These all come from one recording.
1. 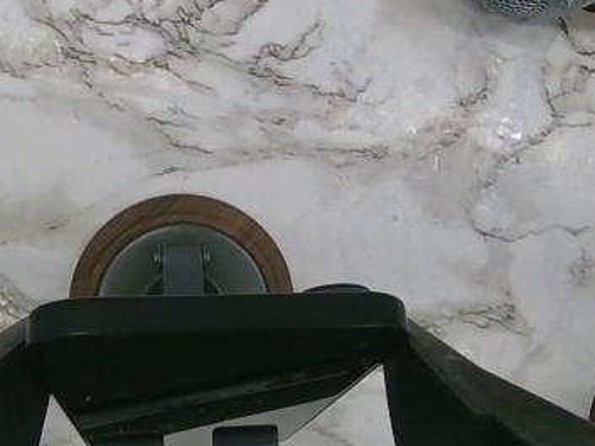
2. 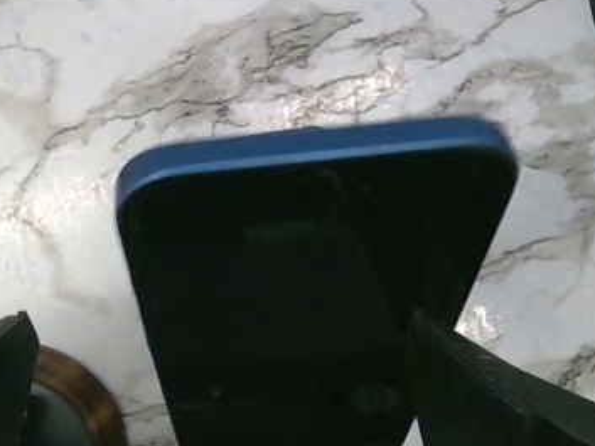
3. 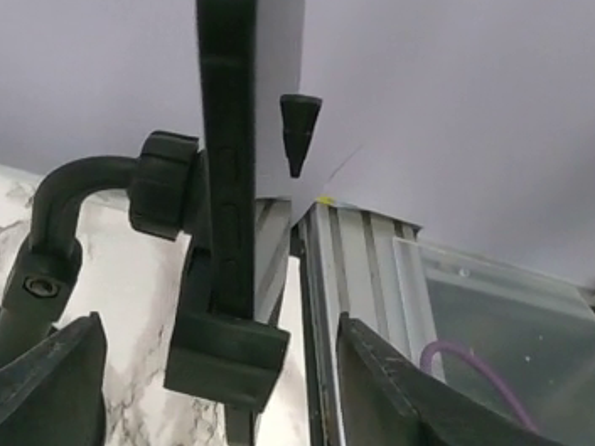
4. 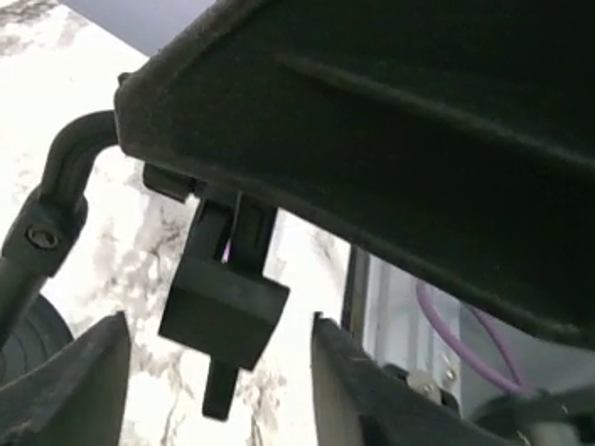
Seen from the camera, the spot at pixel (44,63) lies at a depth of 0.422 m.
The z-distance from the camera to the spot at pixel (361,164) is 0.094 m.
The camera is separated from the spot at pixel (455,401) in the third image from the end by 0.118 m.
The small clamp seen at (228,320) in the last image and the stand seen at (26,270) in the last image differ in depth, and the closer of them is the small clamp.
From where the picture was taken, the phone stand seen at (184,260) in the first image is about 0.250 m away.
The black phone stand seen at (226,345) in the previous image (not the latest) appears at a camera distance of 0.129 m.
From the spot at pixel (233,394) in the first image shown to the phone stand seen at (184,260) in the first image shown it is 0.104 m.
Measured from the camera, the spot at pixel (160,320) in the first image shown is 0.113 m away.
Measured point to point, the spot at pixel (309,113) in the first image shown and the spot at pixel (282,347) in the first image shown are 0.171 m apart.
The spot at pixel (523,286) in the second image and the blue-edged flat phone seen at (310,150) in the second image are 0.199 m apart.
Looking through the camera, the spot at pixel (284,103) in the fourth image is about 0.093 m away.
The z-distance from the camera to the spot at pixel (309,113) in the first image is 0.281 m.
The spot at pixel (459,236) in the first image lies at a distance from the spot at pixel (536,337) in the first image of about 0.062 m.
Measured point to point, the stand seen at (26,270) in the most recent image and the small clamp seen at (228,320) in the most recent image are 0.098 m apart.
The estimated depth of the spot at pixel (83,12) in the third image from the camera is 0.348 m.
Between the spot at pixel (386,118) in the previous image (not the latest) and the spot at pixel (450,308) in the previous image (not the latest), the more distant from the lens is the spot at pixel (450,308) in the previous image (not the latest).
